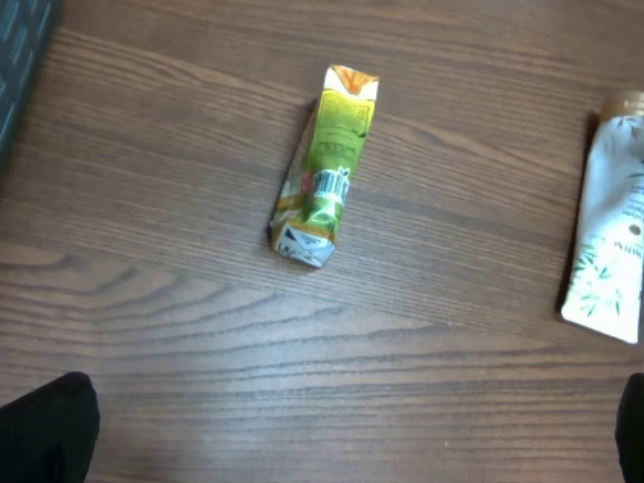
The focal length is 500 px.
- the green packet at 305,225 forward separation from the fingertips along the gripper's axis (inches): 8.2
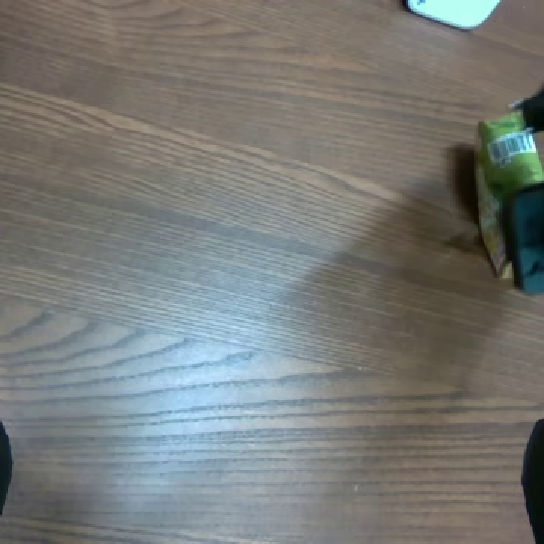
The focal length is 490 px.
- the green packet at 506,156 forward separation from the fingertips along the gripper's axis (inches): 12.7
